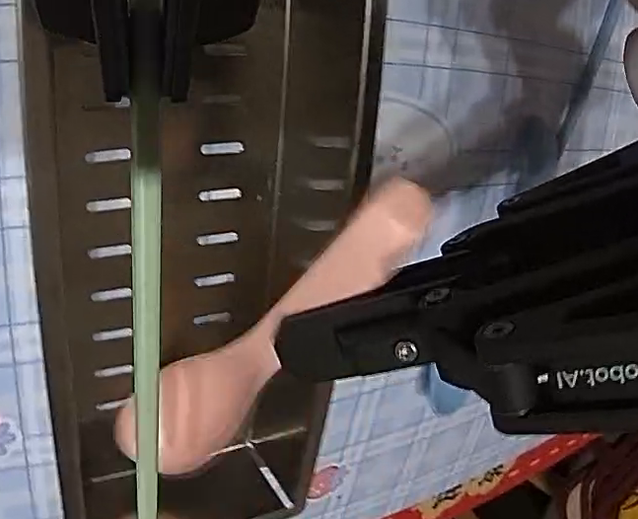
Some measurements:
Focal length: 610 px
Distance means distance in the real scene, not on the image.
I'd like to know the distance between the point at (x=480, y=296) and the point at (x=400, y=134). 119 millimetres
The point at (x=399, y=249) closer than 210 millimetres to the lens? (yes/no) yes
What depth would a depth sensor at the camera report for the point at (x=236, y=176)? 197 millimetres
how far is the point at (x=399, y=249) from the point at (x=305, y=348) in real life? 34 millimetres
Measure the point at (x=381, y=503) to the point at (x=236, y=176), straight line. 243 millimetres
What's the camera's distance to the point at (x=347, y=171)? 176 millimetres
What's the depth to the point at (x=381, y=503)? 351 millimetres
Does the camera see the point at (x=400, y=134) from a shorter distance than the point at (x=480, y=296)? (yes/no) no
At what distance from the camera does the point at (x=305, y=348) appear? 153 millimetres
